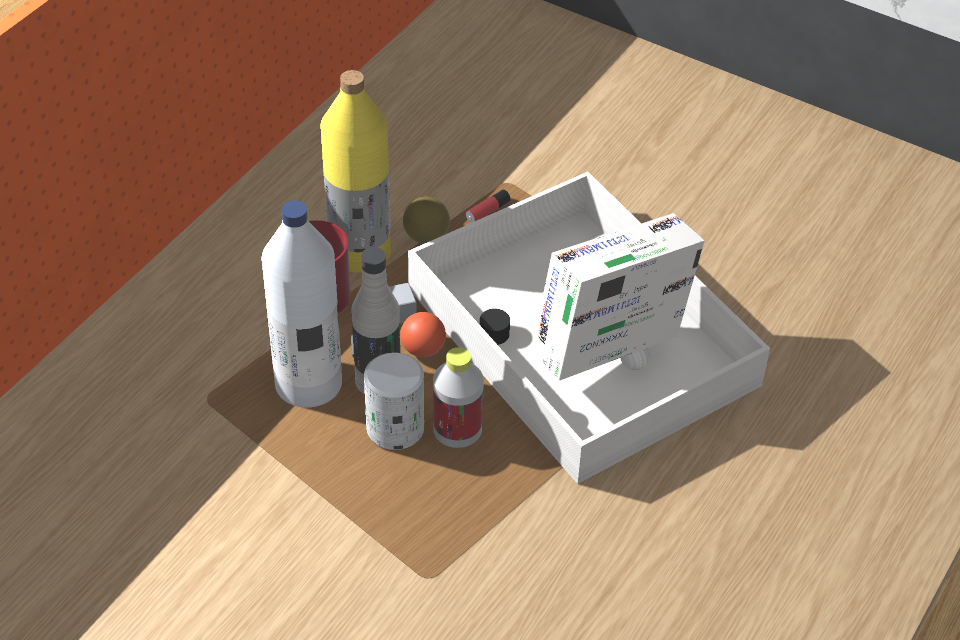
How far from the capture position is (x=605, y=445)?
2070 mm

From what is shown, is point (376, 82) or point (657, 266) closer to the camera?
point (657, 266)

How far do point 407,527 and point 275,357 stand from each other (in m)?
0.280

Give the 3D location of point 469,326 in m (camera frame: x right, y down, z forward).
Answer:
(-0.014, 0.008, 2.185)

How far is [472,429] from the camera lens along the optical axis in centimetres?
211.1

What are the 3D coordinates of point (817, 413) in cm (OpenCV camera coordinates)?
(44.0, 12.2, 218.0)

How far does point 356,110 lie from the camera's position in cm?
215.3

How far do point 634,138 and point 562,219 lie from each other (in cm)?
22.4

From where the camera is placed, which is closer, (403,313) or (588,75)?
(403,313)

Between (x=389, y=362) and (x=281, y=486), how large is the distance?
0.672 ft

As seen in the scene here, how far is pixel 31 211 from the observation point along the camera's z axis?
2.182m

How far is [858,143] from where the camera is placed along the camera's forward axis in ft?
8.356

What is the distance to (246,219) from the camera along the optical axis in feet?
7.895

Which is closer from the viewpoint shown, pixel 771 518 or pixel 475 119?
pixel 771 518

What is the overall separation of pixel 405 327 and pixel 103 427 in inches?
16.09

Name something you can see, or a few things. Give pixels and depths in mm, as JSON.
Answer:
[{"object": "can", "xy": [394, 400], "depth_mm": 2048}]

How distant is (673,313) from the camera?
2180 mm

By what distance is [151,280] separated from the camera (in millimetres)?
2320
